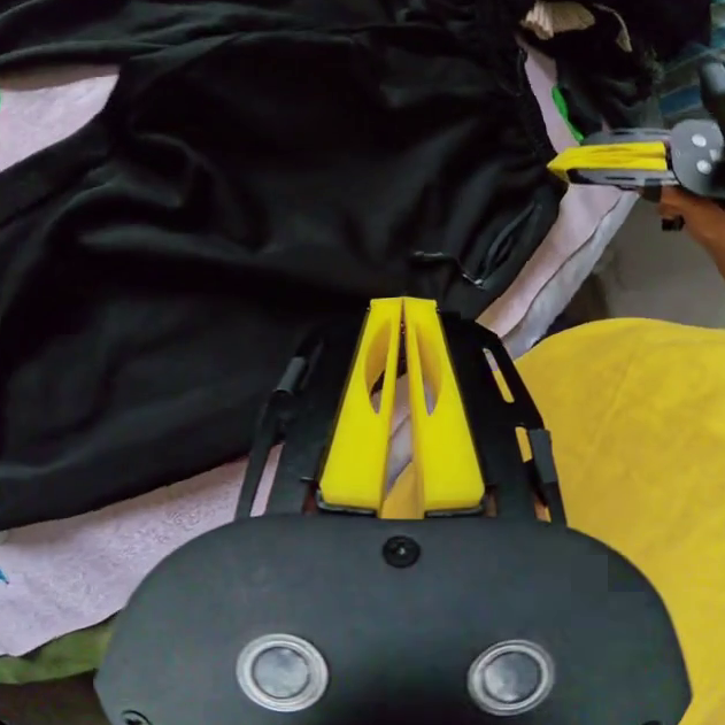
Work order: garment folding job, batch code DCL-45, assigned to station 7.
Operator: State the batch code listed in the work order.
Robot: DCL-45
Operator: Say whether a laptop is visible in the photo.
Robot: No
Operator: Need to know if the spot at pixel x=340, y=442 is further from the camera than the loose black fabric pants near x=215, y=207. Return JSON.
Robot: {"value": false}
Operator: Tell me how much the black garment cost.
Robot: Can't tell from the photo
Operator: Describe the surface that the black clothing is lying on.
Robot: A pale pinkish cloth
